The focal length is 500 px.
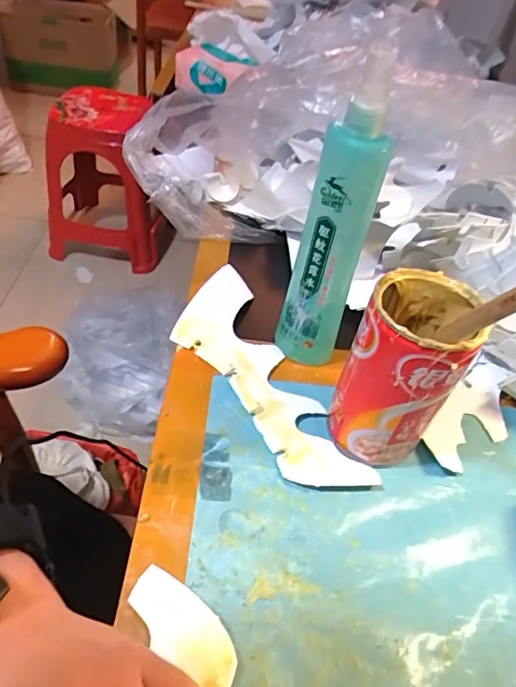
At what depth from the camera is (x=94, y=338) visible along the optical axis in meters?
1.17

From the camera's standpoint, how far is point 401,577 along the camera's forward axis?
0.29m

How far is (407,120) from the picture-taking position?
0.36 metres

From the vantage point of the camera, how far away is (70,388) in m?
1.21

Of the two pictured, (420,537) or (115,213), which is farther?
(115,213)

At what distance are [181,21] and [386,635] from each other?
1.60 meters

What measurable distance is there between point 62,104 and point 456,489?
132.0cm

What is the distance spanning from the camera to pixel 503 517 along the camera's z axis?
319 millimetres

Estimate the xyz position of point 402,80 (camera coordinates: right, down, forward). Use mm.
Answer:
(103, -188, 357)

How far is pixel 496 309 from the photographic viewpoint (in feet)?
0.69

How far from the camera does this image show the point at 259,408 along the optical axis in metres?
0.36

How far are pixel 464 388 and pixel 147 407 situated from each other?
88.1cm

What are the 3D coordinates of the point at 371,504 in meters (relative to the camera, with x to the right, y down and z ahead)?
(0.072, 0.103, 0.319)

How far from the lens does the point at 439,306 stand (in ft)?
0.99

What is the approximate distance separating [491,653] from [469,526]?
0.229 feet

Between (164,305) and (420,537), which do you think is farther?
(164,305)

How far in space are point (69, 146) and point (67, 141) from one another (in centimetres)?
1.1

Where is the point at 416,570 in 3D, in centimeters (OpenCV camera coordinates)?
(9.2, 13.2, 28.9)

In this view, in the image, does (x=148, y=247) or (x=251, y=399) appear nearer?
(x=251, y=399)

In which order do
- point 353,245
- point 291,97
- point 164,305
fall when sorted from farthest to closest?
point 164,305
point 291,97
point 353,245

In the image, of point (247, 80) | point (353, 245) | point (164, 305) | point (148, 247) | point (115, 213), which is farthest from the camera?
point (115, 213)

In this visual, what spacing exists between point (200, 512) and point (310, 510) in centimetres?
6.8

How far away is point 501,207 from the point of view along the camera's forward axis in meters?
0.41
